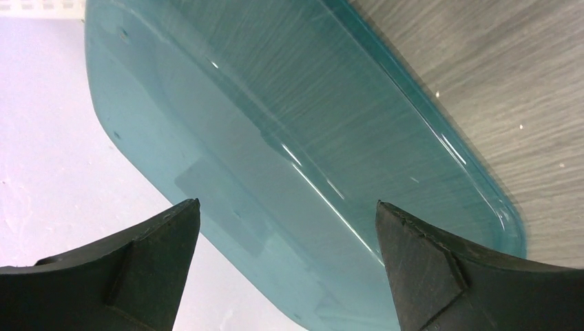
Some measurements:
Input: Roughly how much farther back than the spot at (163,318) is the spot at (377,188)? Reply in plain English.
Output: Looks like 139 mm.
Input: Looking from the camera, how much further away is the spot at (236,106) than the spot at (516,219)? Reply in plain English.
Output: Something like 89 mm.
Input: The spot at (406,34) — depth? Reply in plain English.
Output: I'd estimate 161 mm.
